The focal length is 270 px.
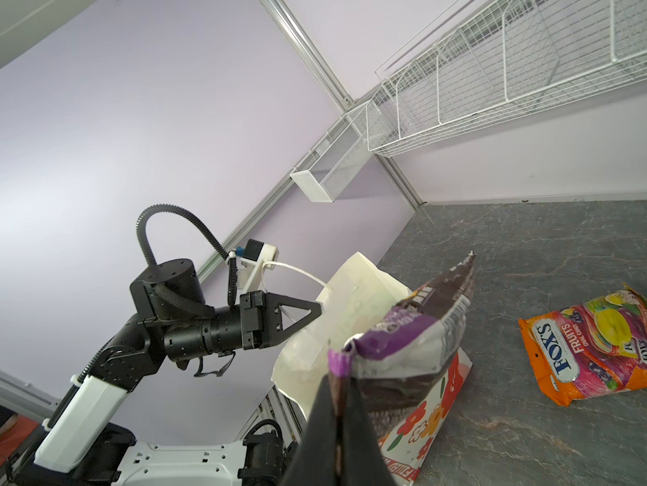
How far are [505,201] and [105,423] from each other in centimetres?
86.5

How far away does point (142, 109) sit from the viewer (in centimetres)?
65.9

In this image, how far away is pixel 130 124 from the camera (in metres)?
0.654

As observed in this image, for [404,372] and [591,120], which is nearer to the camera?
[404,372]

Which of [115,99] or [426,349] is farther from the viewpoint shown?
[115,99]

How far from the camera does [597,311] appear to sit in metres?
0.362

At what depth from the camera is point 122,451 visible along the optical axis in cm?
45.7

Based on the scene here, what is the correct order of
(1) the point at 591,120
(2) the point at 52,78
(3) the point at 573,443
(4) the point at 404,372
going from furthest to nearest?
(2) the point at 52,78
(1) the point at 591,120
(3) the point at 573,443
(4) the point at 404,372

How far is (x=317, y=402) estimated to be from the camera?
0.078 meters

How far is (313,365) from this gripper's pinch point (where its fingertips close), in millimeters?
322

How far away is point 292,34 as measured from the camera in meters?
0.759

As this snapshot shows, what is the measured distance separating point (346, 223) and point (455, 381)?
1.816 ft

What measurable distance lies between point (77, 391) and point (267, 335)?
262 mm

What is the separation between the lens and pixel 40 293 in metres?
0.628

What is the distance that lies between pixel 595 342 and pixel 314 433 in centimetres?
45.6

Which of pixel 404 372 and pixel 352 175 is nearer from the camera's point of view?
pixel 404 372

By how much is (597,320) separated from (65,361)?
1009mm

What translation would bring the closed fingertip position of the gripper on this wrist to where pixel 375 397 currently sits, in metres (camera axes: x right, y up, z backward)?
(0.015, -0.004, -0.003)

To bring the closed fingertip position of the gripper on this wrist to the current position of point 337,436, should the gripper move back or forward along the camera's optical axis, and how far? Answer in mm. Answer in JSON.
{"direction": "back", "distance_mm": 26}

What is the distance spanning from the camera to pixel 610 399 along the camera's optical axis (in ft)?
1.068

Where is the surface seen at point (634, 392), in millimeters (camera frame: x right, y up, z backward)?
(377, -169, -315)

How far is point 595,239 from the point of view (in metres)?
0.454

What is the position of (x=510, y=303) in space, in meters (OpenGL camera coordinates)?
(0.348, -0.105, -0.491)

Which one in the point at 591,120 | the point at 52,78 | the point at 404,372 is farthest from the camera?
the point at 52,78

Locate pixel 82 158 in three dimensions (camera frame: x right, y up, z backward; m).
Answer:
(-0.533, 0.177, -0.629)

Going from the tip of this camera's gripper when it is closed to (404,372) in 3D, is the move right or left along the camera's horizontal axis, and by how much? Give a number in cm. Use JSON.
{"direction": "right", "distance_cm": 2.7}

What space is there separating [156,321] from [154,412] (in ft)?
1.730
